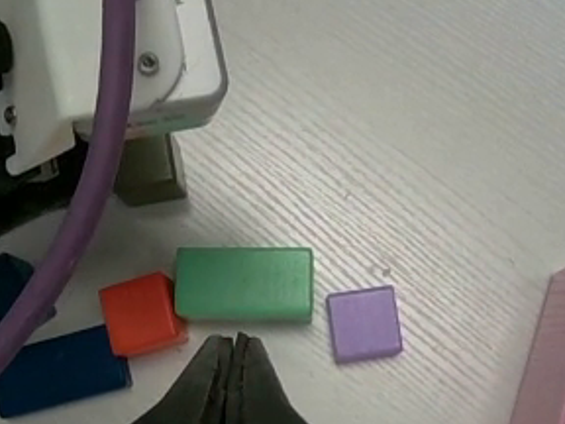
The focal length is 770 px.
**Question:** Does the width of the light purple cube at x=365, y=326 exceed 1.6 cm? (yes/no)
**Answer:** yes

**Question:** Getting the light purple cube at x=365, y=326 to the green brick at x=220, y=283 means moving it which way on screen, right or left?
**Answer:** left

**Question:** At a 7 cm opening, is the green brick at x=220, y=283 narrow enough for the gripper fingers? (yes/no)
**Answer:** yes

